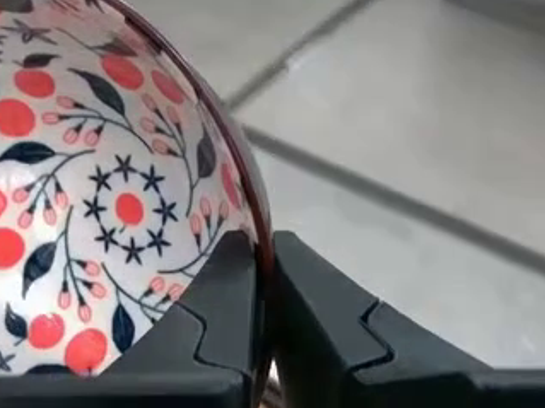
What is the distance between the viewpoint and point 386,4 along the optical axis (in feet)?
10.60

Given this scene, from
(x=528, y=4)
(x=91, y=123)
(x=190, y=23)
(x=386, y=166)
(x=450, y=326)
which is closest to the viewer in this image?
(x=91, y=123)

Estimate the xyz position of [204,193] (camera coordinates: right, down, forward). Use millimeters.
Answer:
(-18, -3, 141)

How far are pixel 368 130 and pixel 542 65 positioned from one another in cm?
112.5

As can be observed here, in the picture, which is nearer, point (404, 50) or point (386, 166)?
point (386, 166)

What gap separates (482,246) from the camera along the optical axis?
2.04 m

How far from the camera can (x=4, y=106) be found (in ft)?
0.49

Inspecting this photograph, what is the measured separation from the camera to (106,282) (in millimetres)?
156

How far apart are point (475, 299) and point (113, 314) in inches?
73.46

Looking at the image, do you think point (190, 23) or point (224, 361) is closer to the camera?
point (224, 361)

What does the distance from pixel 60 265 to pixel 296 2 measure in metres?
3.21

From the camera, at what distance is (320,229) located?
6.579 ft

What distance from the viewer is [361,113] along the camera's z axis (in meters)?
2.51

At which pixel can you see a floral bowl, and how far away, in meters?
(43,188), 0.159 meters

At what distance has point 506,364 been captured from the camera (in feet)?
5.62

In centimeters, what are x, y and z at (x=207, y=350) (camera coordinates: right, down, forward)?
(-0.7, 1.6, 6.3)

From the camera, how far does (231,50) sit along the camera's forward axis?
2743 millimetres

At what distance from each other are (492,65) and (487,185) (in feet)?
2.93
